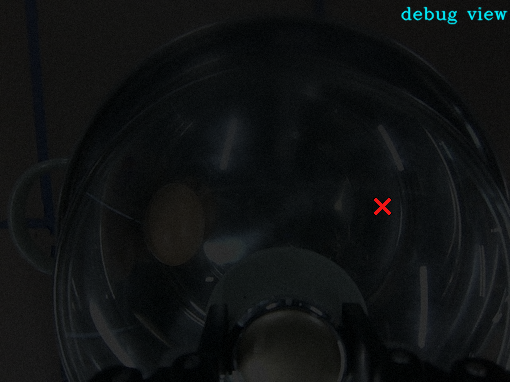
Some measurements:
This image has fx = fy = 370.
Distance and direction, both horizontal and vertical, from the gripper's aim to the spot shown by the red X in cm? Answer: right 8.2, then up 3.3
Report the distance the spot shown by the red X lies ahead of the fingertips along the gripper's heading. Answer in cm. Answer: 12.2
